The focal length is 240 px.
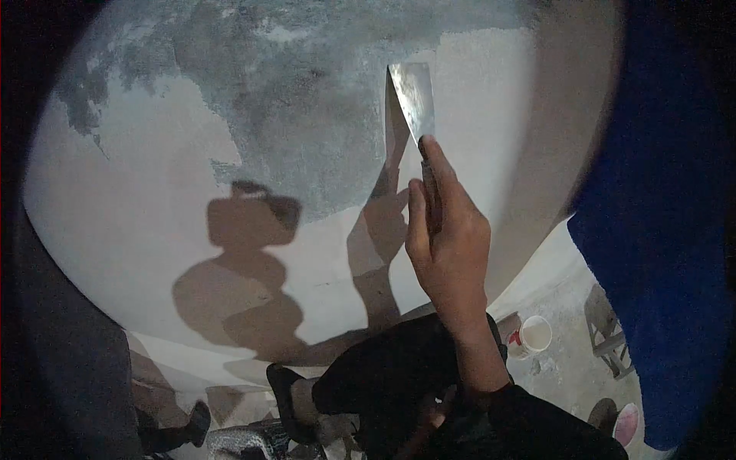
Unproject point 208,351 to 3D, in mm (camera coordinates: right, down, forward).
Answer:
(-426, 277, 417)

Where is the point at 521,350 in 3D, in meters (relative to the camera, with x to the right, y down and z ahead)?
(0.665, 0.525, 0.884)

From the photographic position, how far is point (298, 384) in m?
0.45

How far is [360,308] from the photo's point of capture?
17.44 inches

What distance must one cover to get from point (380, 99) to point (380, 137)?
0.124 ft

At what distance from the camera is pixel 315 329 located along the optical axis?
1.505 feet

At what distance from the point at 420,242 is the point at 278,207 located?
14.9 centimetres

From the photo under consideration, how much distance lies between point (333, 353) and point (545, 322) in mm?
956

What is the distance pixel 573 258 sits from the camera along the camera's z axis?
1.01 m

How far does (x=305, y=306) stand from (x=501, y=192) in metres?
0.38

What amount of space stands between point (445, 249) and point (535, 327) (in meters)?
1.08

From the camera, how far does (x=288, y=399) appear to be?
0.44m

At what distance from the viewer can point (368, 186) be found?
24.9 centimetres

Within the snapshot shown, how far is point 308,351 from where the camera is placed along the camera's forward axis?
20.70 inches

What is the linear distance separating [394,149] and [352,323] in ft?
1.25

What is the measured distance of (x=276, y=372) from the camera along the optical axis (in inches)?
20.70

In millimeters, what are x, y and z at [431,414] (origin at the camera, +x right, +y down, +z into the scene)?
(105, 362, 381)

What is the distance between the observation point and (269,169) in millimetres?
197
